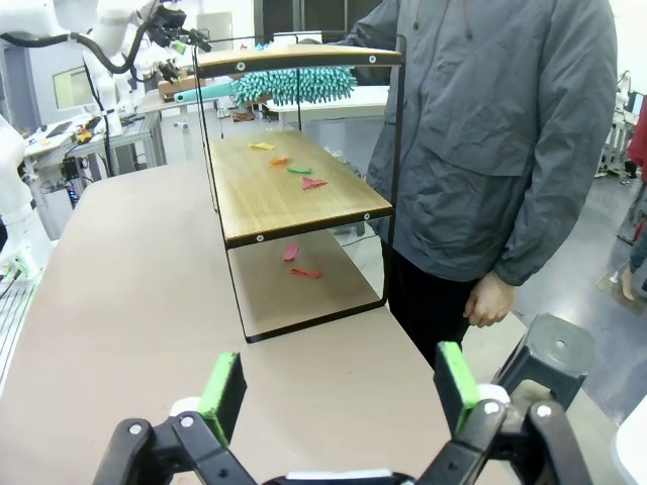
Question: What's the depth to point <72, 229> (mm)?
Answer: 744

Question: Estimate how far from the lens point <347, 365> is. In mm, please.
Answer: 436

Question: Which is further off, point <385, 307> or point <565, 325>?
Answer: point <565, 325>

